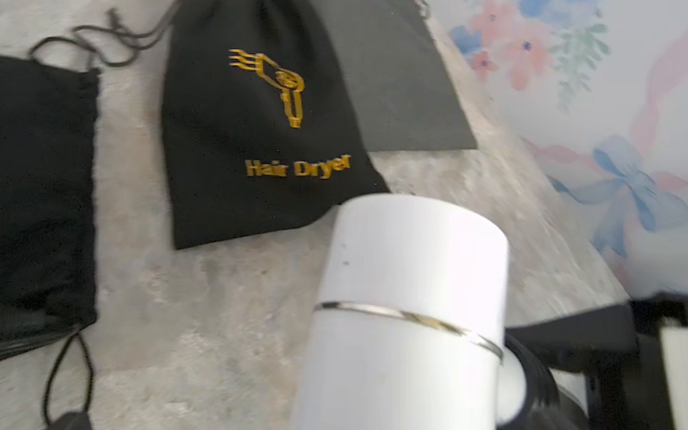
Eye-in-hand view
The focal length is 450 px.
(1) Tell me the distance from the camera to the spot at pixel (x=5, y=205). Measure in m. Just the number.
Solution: 0.271
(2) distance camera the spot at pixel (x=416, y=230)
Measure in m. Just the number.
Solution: 0.155
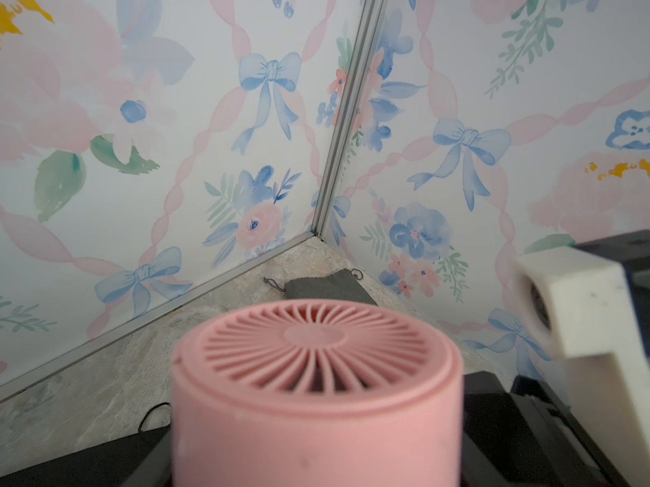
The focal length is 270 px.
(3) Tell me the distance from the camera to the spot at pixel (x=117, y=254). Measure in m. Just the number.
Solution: 0.418
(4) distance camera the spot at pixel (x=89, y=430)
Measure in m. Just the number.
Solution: 0.347
